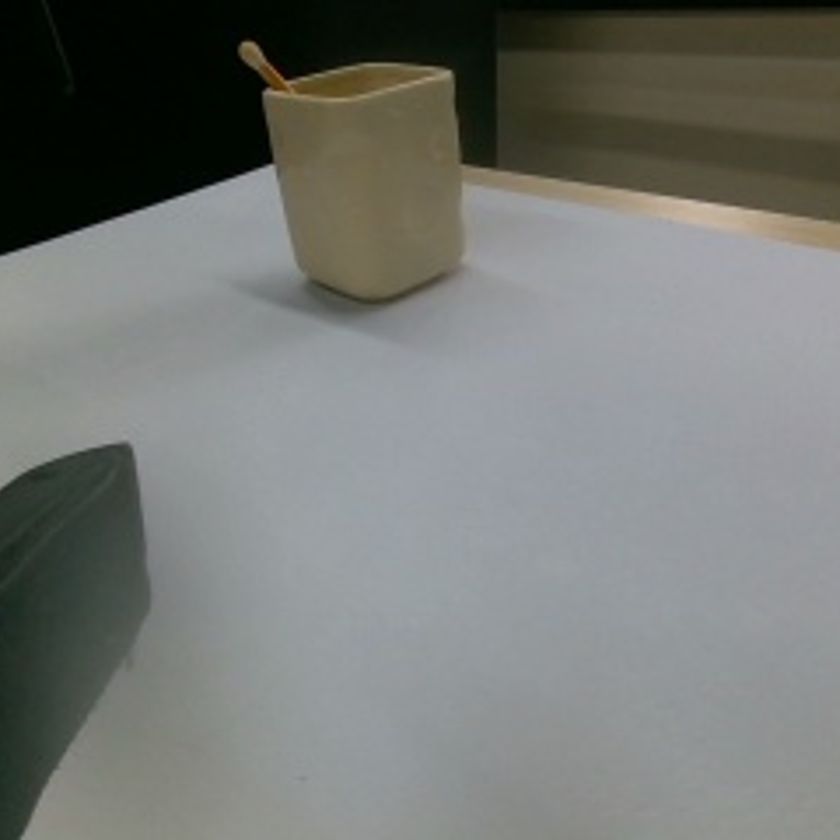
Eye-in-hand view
How much is the width of the cup seen at (365,148) (centimeters)? Number only.
=> 9.7
So how far away from us is the cup seen at (365,148) in this picture (centimeters)? Number only.
=> 37.2
How far back from the lens is the small wooden stick seen at (253,57) (centimeters)? Number only.
=> 39.3
